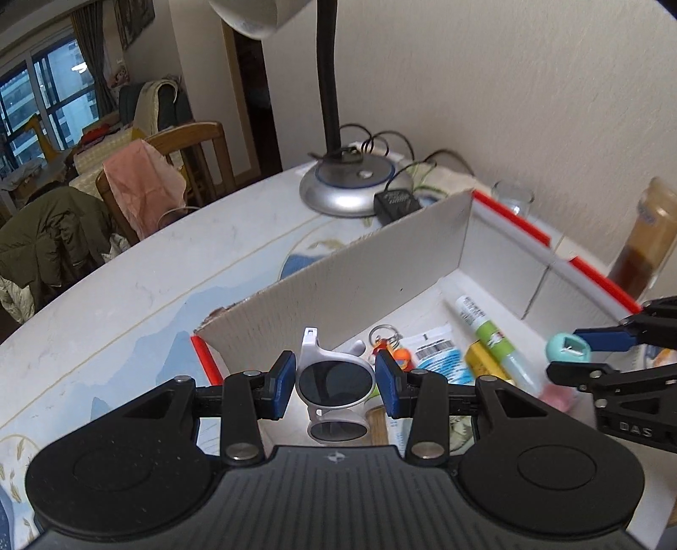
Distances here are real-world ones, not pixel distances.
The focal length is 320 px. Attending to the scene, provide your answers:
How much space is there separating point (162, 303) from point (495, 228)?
1.282 ft

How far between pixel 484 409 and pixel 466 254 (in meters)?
0.286

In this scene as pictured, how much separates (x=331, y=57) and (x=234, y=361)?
416 mm

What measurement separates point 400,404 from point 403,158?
0.551m

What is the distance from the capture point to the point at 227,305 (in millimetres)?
350

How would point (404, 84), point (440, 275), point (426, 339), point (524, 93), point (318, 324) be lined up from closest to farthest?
point (318, 324)
point (426, 339)
point (440, 275)
point (524, 93)
point (404, 84)

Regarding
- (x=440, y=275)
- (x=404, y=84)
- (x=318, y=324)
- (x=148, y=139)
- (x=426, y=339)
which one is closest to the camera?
(x=318, y=324)

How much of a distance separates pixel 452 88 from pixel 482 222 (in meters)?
0.345

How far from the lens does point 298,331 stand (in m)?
0.250

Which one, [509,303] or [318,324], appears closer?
[318,324]

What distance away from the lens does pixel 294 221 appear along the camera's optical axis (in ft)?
1.473

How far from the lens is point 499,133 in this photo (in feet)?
1.477

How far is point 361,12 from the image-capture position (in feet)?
1.581

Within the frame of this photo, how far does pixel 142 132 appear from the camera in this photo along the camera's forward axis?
168.0 centimetres

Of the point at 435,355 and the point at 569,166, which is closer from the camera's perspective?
the point at 435,355

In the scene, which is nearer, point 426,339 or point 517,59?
point 426,339

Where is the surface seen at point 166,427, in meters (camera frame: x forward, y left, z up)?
(0.064, 0.041, -0.036)

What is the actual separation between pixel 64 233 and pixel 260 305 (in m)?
1.054

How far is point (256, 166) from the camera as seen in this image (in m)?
2.100

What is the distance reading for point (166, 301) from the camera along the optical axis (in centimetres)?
35.9

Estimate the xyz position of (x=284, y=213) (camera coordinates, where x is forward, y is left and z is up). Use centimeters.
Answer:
(46.7, 7.5, 10.4)

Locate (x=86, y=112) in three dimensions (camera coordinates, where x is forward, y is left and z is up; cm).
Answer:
(280.7, 334.3, 228.6)

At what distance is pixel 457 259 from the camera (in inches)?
13.41
